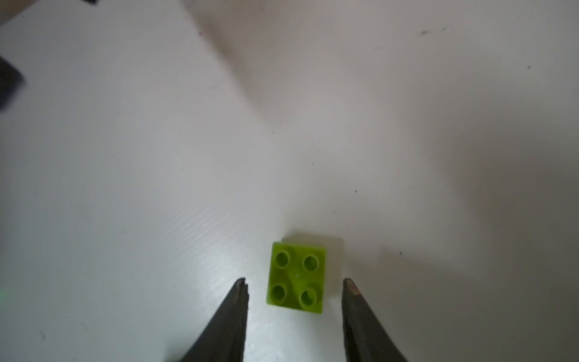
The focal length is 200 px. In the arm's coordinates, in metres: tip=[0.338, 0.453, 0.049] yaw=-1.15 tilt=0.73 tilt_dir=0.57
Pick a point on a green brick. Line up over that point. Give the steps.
Green brick: at (298, 260)
Going straight down, the gripper lands at: (299, 284)
Gap right in the image ≈ 0.000 m
Gap up in the image ≈ 0.011 m
Image right, in the arm's axes = (cos(yaw), sin(yaw)) = (cos(-1.15), sin(-1.15)) = (0.408, -0.913)
Image up, in the arm's axes = (-sin(yaw), cos(yaw)) = (0.913, 0.408)
Move = gap right × image right + gap up × image up = 0.000 × (0.408, -0.913) + 0.011 × (0.913, 0.408) = (0.010, 0.004) m
New position = tip + move = (0.338, 0.453) + (0.010, 0.004) = (0.348, 0.457) m
Distance to move = √(0.010² + 0.004²) = 0.011 m
Already lined up (within 0.02 m)? 0.011 < 0.02, so yes
